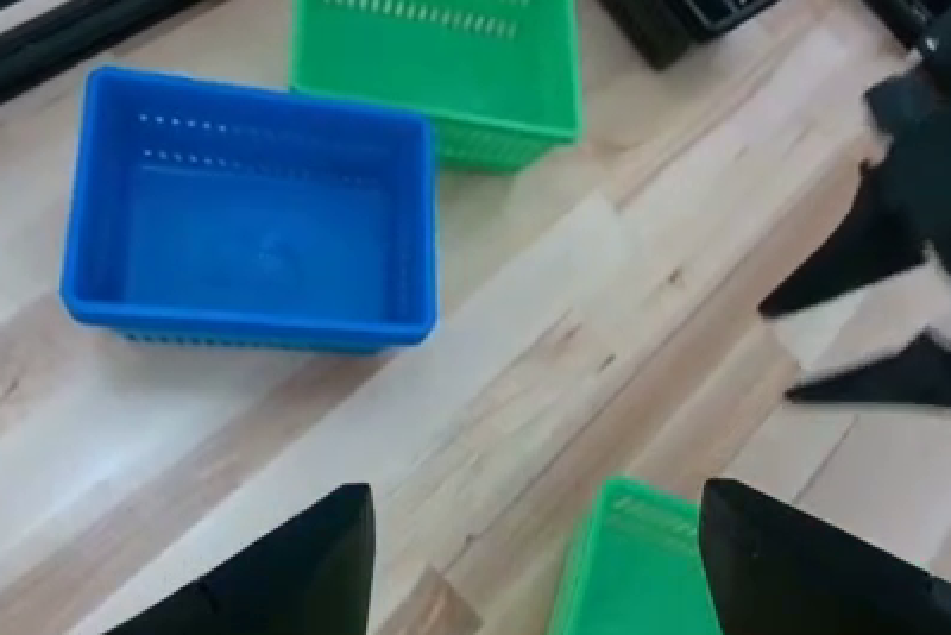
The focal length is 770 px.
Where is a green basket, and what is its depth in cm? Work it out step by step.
Position in the image: (436, 27)
Opposite edges: (293, 59), (578, 59)
Size in pixels = 578 - 293 = 285 px
Physical size ≈ 16.4 cm
Distance from the camera = focal length · physical size / size in pixels = 770 · 16.4 / 285 = 44.3 cm
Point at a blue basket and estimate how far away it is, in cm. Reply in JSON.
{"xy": [255, 229], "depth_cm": 39.8}
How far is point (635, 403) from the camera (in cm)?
45.4
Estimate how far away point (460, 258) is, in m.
0.446
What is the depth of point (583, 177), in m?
0.489
